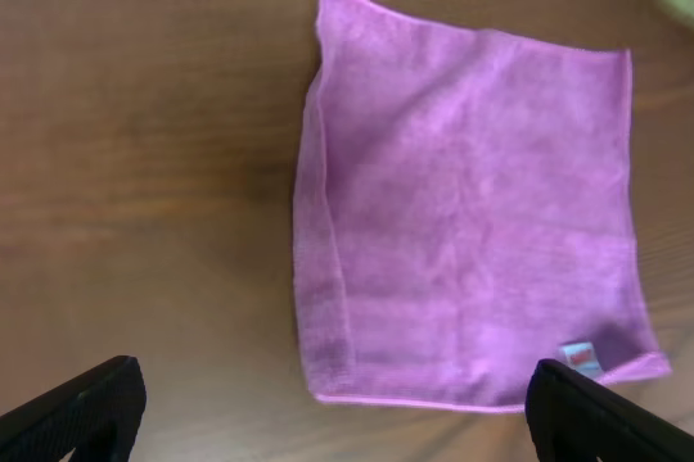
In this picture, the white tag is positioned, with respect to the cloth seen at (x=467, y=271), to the right.
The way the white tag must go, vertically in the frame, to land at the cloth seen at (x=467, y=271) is up.
